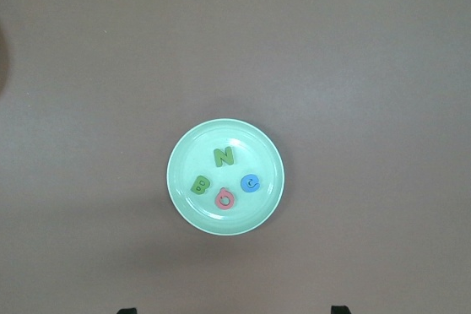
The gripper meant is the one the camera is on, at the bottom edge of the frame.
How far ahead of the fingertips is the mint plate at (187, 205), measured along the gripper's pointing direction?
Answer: 407 millimeters
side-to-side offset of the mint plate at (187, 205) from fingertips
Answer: Left: 104 millimeters
